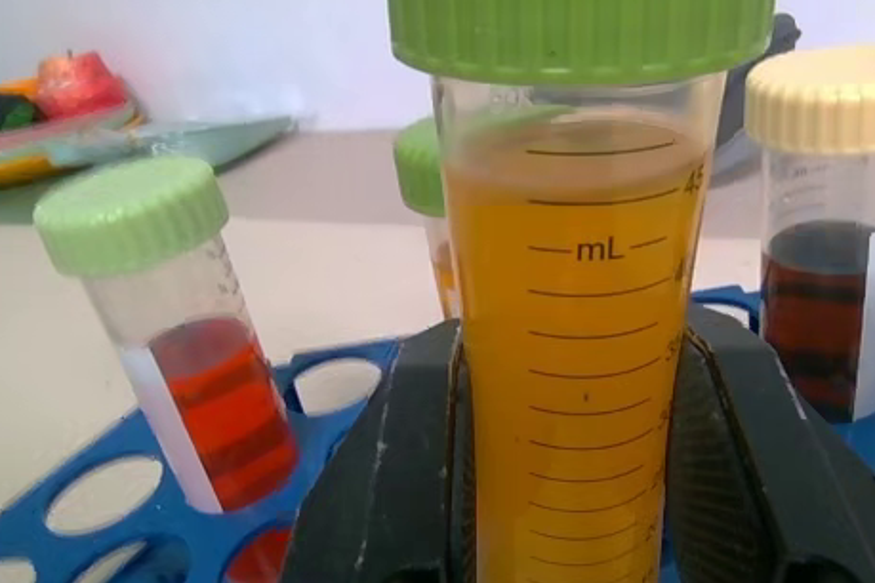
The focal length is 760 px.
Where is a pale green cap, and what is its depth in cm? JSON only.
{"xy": [128, 216], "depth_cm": 14.3}
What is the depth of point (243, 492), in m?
0.168
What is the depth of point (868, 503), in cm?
6.1
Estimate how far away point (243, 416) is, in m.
0.166
